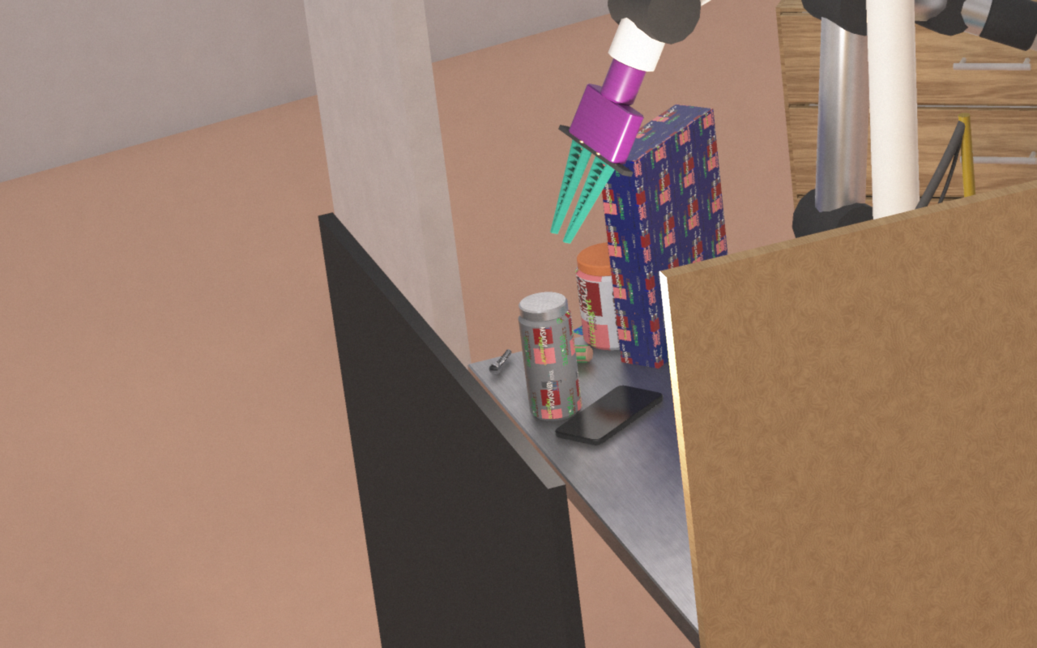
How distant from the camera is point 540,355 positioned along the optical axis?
15.350ft

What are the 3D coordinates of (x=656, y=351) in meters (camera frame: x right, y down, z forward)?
(0.177, 0.035, 4.816)

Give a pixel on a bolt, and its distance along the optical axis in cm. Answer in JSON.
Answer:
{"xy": [497, 364], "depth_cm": 486.3}

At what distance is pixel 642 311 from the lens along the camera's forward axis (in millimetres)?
4802

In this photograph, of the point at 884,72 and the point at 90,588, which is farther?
the point at 90,588

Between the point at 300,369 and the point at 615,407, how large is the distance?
7.407 feet

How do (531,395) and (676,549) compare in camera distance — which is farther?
(531,395)

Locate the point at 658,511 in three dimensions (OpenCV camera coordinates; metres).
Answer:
(0.166, 0.223, 4.458)

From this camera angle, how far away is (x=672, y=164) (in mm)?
4783

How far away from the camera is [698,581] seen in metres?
4.092

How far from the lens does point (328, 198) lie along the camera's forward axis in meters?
7.676

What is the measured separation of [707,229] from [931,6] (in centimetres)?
40.7

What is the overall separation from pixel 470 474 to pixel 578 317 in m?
2.682

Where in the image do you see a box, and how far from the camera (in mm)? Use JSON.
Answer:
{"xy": [661, 222], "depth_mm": 4781}

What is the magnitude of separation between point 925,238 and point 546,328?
2.478ft

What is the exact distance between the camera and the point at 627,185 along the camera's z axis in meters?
4.733

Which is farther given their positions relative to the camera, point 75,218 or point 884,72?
point 75,218

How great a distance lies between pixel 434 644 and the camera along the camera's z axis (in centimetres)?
470.7

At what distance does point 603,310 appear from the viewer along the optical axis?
4867 millimetres
